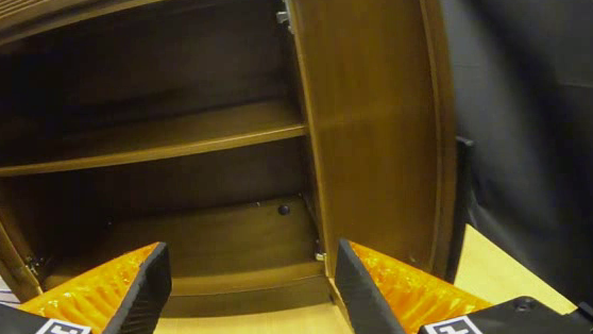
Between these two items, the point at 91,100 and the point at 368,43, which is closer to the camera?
the point at 368,43

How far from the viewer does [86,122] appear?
707mm

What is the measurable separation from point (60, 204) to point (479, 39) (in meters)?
1.20

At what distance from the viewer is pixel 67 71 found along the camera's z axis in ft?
2.15

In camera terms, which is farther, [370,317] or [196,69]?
[196,69]

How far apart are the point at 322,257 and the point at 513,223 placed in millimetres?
712

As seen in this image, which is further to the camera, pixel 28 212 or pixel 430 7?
pixel 28 212

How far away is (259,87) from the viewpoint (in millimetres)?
749

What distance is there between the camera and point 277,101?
65.1 centimetres

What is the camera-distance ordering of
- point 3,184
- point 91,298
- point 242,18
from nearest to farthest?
point 91,298 → point 3,184 → point 242,18

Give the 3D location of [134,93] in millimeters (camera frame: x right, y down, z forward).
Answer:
(-376, -186, 710)

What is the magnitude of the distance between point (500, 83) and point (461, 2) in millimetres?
294

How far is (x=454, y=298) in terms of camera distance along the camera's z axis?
3.95 inches

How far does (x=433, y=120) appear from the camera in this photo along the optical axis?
14.9cm

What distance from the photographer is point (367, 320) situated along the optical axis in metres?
0.11

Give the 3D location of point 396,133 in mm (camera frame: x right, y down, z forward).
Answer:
(59, -20, 193)

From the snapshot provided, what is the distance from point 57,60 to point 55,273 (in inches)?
22.30

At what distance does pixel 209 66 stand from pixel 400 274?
705 millimetres

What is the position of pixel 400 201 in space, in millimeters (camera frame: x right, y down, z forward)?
(66, 27, 210)

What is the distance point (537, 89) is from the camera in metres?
0.68

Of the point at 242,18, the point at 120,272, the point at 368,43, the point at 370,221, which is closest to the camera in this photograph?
the point at 120,272

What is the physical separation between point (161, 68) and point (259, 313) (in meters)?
0.63

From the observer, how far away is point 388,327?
91 millimetres
